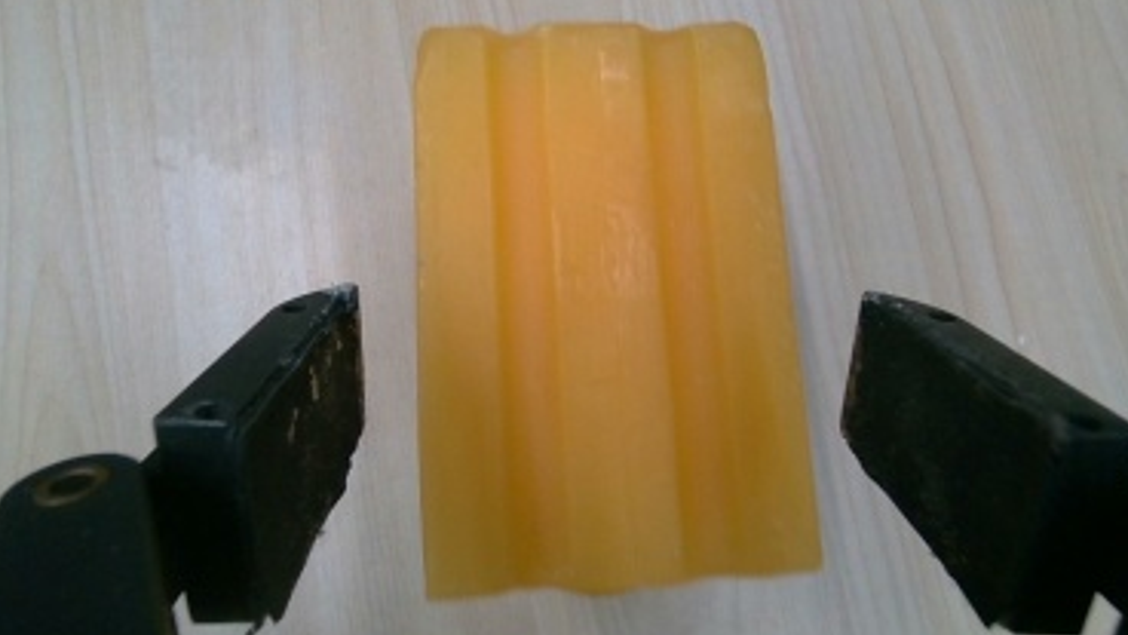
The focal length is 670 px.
- Give your best guess for how wide the orange block located at (x=611, y=302) is. Use centimeters.
- Around 7.1 centimetres across.
- Please, the length of the orange block located at (x=611, y=302) in centimeters?
- Looks like 10.8 centimetres.
- What's the depth of the orange block located at (x=611, y=302) in this frame in centimeters?
- The depth is 12.5 centimetres.
